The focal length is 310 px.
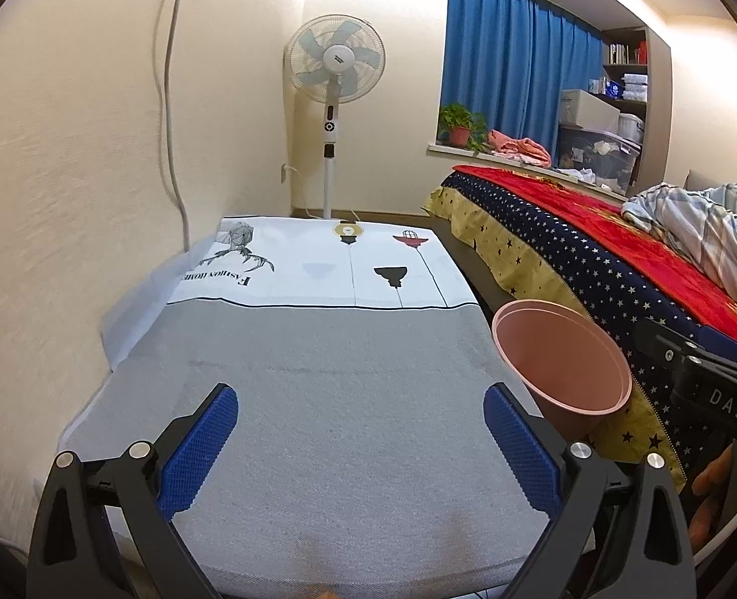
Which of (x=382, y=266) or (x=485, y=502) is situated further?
(x=382, y=266)

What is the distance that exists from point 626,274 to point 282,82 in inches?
52.32

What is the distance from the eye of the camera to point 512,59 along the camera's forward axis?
169.4 centimetres

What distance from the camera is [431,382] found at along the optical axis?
1.030 feet

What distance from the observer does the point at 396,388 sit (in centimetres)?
30.3

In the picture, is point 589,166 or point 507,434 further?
point 589,166

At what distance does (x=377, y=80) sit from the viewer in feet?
3.697

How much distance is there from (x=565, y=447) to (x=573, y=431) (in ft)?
1.123

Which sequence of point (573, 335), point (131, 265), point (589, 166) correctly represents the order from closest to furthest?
point (131, 265)
point (573, 335)
point (589, 166)

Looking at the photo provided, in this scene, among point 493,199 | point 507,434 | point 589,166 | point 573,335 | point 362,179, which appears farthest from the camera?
point 589,166

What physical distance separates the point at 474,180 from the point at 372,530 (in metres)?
1.053

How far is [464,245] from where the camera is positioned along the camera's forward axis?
1.032 meters

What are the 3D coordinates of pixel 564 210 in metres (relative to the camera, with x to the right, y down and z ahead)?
(0.465, -0.210, 0.604)

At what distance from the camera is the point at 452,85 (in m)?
1.847

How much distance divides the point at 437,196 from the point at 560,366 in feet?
3.183

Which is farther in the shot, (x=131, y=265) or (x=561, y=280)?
(x=561, y=280)

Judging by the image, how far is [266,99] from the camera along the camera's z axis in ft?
2.741

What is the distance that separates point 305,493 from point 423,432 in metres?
0.117

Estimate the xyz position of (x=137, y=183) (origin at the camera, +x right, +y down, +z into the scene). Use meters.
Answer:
(-0.296, -0.150, 0.296)

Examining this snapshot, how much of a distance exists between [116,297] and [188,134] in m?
0.300

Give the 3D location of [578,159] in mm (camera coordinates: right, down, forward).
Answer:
(1701, -1124, 1880)

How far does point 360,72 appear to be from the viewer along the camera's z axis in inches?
42.59

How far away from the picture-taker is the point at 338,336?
0.367m
